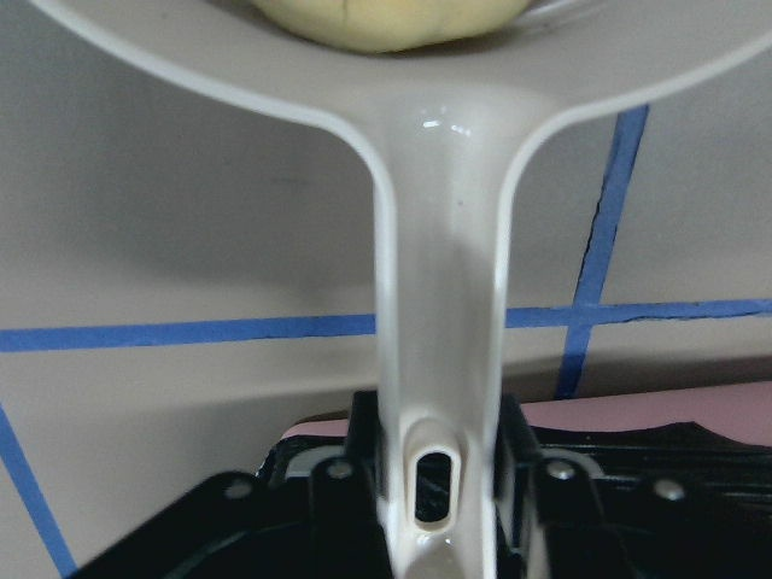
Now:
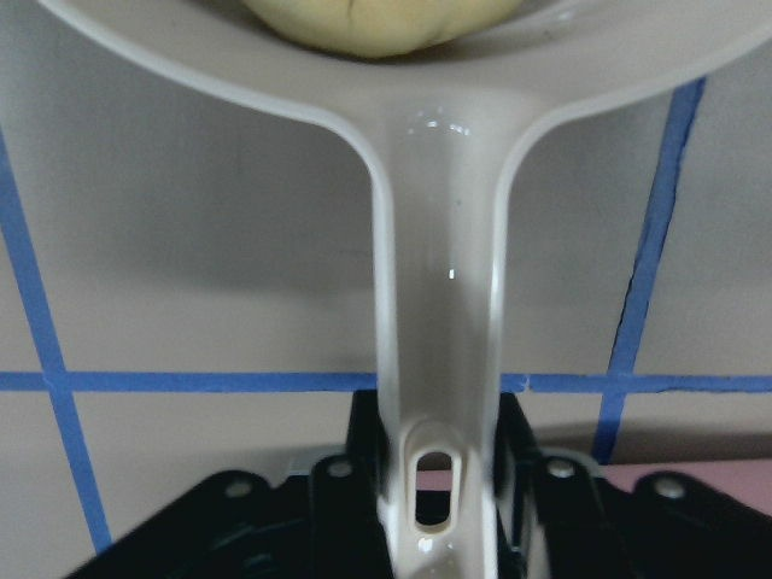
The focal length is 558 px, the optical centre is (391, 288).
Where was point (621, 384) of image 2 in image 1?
[587, 315]
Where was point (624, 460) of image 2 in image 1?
[590, 392]
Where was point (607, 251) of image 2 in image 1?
[573, 171]
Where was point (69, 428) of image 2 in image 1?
out of view
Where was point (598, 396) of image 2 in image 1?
[564, 328]
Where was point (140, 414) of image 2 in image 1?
[62, 374]
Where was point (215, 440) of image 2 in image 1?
[151, 398]
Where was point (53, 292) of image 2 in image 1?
out of view
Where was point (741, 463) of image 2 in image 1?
[707, 390]
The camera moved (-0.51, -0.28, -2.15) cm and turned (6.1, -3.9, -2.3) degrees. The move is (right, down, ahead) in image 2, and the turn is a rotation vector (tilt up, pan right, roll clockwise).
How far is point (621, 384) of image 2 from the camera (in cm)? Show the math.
Match in image 1: (587, 315)
Lens distortion: small
With the camera's turn undone = (587, 315) rotated by (-6.1, 3.9, 2.3) degrees = (631, 386)
Parallax in x = 631 - 621 = 10 px
Pixels from centre = 631 - 391 = 240 px
Depth = (focal length × move right - pixels from centre × move ahead) / parallax = (558 × (-0.51) - 240 × (-2.15)) / 10 = (-284.58 - (-516)) / 10 = 231.42 / 10 = 23.1 cm
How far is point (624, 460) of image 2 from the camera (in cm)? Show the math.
Match in image 1: (590, 392)
Lens distortion: small
With the camera's turn undone = (590, 392) rotated by (-6.1, 3.9, 2.3) degrees = (634, 468)
Parallax in x = 634 - 624 = 10 px
Pixels from centre = 634 - 391 = 243 px
Depth = (focal length × move right - pixels from centre × move ahead) / parallax = (558 × (-0.51) - 243 × (-2.15)) / 10 = (-284.58 - (-522.45)) / 10 = 237.87 / 10 = 23.8 cm
